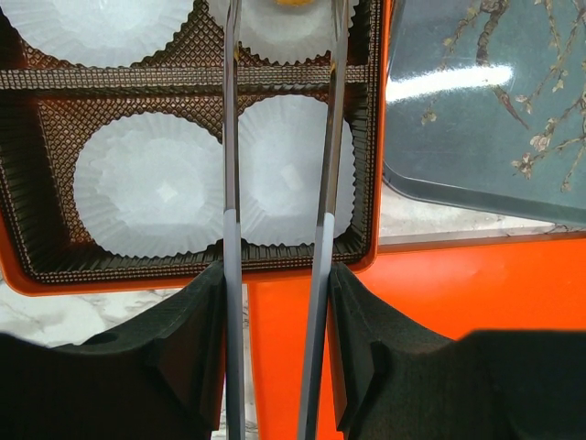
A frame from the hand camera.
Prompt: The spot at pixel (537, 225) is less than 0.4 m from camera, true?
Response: Yes.

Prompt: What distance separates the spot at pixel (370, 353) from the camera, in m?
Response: ~0.062 m.

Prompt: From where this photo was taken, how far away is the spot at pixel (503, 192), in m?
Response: ~0.260 m.

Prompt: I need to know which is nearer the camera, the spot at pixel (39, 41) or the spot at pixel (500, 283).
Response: The spot at pixel (39, 41).

